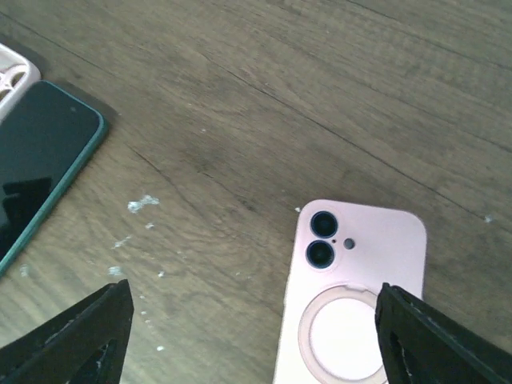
the pink cased phone distance to camera = 7.2 inches
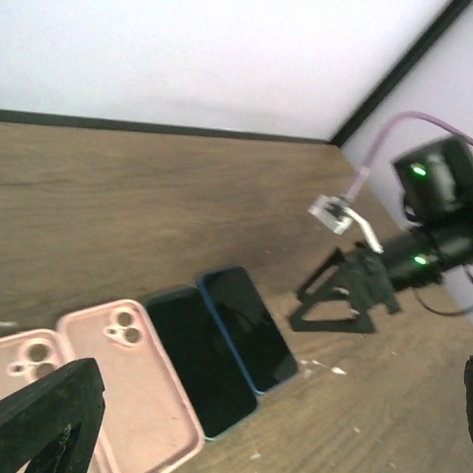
the pink cased phone at 3,365 distance to camera = 11.3 inches
